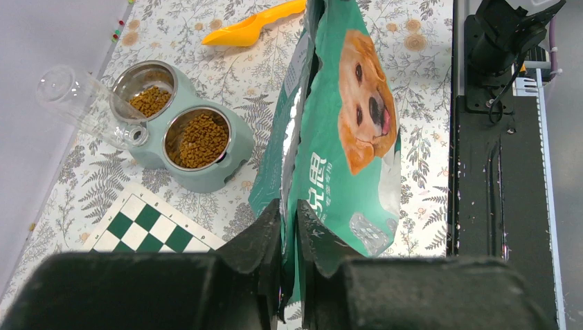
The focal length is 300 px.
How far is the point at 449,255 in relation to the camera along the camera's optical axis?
0.423 metres

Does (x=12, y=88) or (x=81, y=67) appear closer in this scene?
(x=12, y=88)

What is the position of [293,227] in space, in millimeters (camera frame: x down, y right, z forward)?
(26, 1, 122)

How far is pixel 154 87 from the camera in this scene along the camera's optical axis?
590 millimetres

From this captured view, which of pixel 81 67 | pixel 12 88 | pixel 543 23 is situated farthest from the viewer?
pixel 81 67

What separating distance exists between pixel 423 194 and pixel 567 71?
323mm

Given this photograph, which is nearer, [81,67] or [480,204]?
[480,204]

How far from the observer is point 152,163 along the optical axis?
533 millimetres

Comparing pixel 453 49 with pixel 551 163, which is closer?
pixel 551 163

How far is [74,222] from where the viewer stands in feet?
1.759

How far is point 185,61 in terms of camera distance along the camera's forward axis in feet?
2.044

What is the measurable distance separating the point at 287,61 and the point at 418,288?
1.944ft

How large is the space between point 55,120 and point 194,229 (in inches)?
14.65

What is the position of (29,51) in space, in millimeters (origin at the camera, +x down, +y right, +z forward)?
(-202, -465, 529)

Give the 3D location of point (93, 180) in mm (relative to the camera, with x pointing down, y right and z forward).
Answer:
(30, -374, 560)

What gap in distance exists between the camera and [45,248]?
528 mm

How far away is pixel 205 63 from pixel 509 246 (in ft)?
2.016

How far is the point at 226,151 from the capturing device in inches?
19.01

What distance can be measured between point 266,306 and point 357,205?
18.4cm

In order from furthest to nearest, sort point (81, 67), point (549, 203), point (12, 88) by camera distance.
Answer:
point (81, 67)
point (12, 88)
point (549, 203)

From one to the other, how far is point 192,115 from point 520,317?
54.4cm

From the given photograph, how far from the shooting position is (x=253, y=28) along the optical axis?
22.89 inches

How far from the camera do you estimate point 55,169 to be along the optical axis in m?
0.582
